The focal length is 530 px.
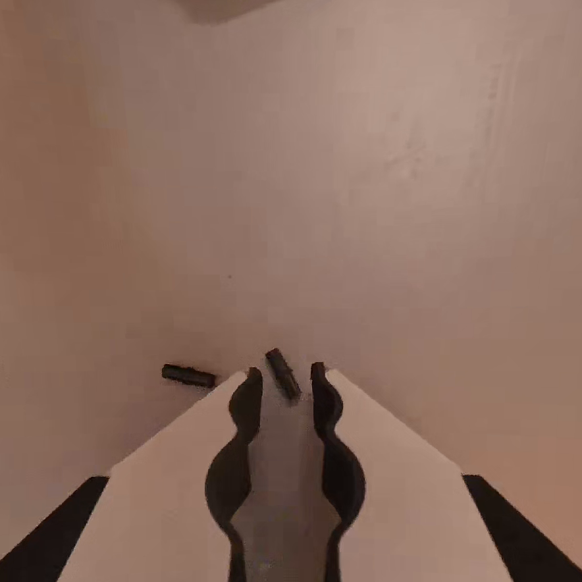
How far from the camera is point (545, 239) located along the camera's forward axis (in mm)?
167

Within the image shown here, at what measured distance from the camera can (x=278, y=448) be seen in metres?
0.160

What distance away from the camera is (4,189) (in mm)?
187

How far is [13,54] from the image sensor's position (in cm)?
19.7

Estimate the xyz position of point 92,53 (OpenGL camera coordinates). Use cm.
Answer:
(-6.4, 7.1, -19.4)

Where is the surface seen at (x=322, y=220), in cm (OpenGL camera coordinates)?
(1.0, 1.9, -17.5)

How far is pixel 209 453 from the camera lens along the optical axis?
0.309 ft

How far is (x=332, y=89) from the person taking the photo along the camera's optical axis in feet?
0.603

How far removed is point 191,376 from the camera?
163mm

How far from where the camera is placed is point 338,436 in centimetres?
10.1

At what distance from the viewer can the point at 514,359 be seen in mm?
160
